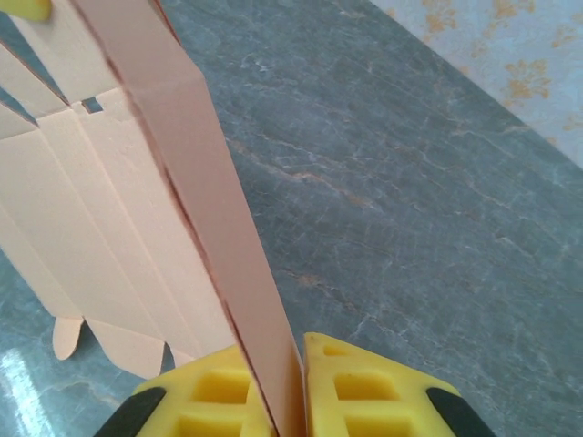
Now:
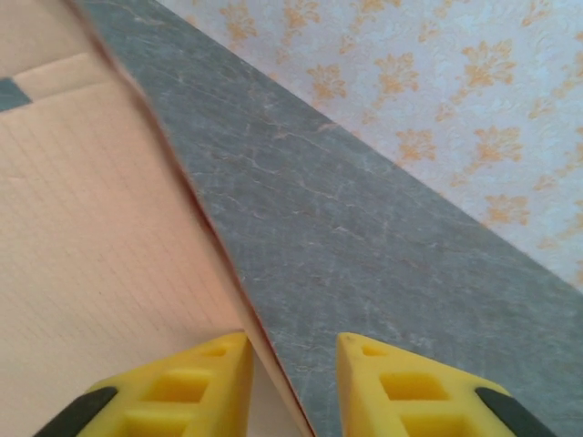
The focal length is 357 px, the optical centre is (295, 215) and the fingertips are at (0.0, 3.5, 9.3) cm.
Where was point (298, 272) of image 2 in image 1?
[446, 272]
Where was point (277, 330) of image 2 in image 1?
[412, 318]
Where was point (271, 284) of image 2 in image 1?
[416, 275]
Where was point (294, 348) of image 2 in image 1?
[426, 341]
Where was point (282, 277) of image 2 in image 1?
[429, 272]
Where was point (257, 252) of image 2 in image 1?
[409, 242]
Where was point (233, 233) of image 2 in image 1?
[390, 219]
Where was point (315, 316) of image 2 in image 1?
[455, 319]
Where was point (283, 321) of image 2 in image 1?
[420, 313]
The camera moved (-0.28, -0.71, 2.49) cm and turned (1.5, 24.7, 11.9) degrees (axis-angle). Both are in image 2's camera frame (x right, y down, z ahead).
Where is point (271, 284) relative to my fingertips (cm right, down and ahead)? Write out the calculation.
Match in image 1: (416, 275)
Lens distortion: small
Without the rotation = (416, 275) rotated by (-1.5, -24.7, -11.9) degrees = (269, 272)
Parallax in y = 272 - 284 = -12 px
Pixels from centre = 272 - 215 = 57 px
Depth = (focal length * move down - pixels from centre * move ahead) / parallax = (357 * (-0.71) - 57 * 2.49) / (-12) = (-253.47 - 141.93) / (-12) = -395.4 / (-12) = 32.9 cm
Right of the camera = (x - centre x) * depth / focal length = (271 - 295) * 32.9 / 357 = -2.2 cm
Down from the camera = (y - centre y) * depth / focal length = (284 - 215) * 32.9 / 357 = 6.4 cm
Offset = (right, down, depth) - fingertips = (-2.2, 6.4, 32.9) - (0.0, 3.5, 9.3) = (-2.2, 2.9, 23.6) cm
Would closing now pinch that exact spot? no
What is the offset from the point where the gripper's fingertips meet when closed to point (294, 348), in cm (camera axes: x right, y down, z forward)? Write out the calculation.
Match in image 1: (426, 341)
Lens distortion: small
Without the rotation = (426, 341) rotated by (-1.5, -24.7, -11.9) degrees = (290, 330)
Parallax in y = 330 - 348 = -18 px
Pixels from centre = 330 - 215 = 115 px
Depth = (focal length * move down - pixels from centre * move ahead) / parallax = (357 * (-0.71) - 115 * 2.49) / (-18) = (-253.47 - 286.35) / (-18) = -539.82 / (-18) = 30.0 cm
Right of the camera = (x - centre x) * depth / focal length = (294 - 295) * 30.0 / 357 = -0.1 cm
Down from the camera = (y - centre y) * depth / focal length = (348 - 215) * 30.0 / 357 = 11.2 cm
Offset = (right, down, depth) - fingertips = (-0.1, 11.2, 30.0) - (0.0, 3.5, 9.3) = (-0.1, 7.7, 20.7) cm
Would closing now pinch that exact spot? no
